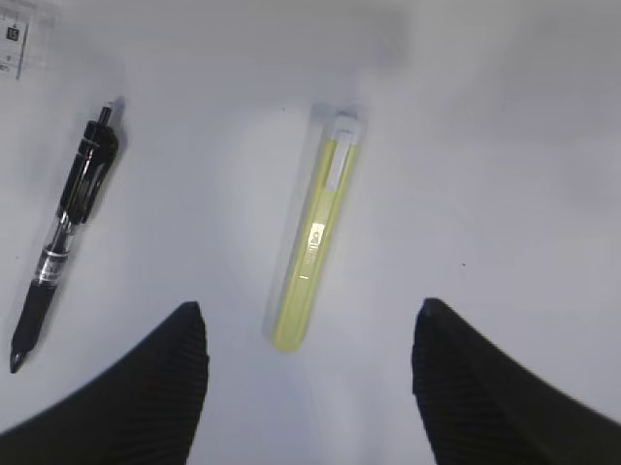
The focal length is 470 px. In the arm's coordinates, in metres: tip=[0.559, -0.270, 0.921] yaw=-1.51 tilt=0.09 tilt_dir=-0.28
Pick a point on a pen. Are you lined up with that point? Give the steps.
Pen: at (98, 149)
Spot straight below the gripper: (295, 180)
Error right in the image: about -0.091 m
Error up in the image: about 0.018 m
Image right, in the arm's axes = (cos(yaw), sin(yaw)) = (cos(-1.51), sin(-1.51)) = (0.061, -0.998)
Image up, in the arm's axes = (-sin(yaw), cos(yaw)) = (0.998, 0.061)
Move = error right * image right + error up * image up = -0.091 * (0.061, -0.998) + 0.018 * (0.998, 0.061) = (0.012, 0.092) m
Goal = tip + move = (0.559, -0.270) + (0.012, 0.092) = (0.571, -0.178) m
Length of the move = sqrt(0.012^2 + 0.092^2) = 0.093 m
Lined up (within 0.02 m)? 0.093 >= 0.02, so no
